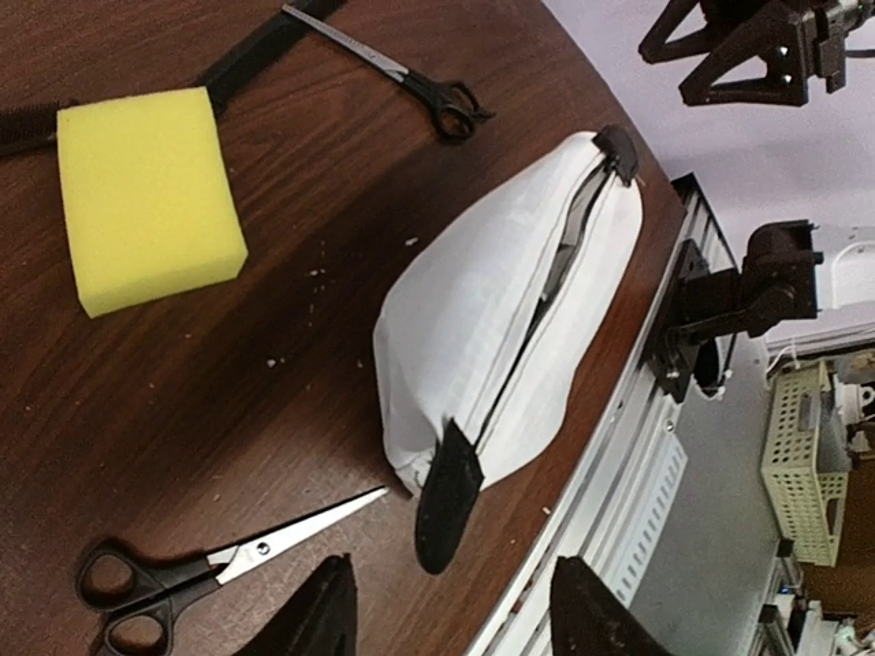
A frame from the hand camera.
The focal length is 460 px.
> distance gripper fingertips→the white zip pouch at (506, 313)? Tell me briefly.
My estimate: 8.8cm.
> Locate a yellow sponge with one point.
(144, 190)
